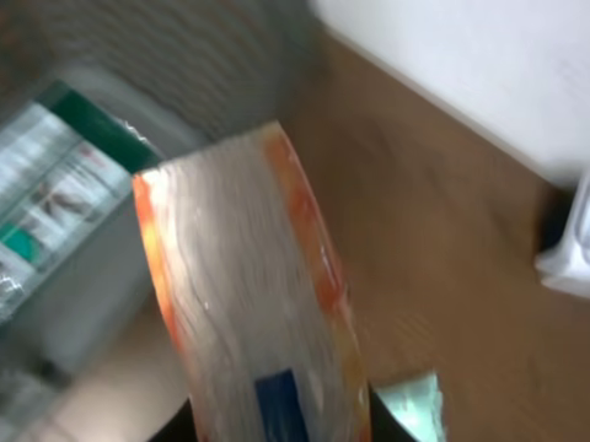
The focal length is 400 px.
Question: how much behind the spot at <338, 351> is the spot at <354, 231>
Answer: 0.45 m.

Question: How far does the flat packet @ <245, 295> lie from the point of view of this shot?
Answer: 0.06 m.

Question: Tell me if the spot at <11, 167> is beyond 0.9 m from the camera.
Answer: No.

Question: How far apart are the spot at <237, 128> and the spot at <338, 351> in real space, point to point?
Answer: 0.47 m.

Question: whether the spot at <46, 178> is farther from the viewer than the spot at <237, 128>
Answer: No.

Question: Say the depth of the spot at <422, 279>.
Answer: 0.51 m.

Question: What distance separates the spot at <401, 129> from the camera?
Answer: 0.56 m.

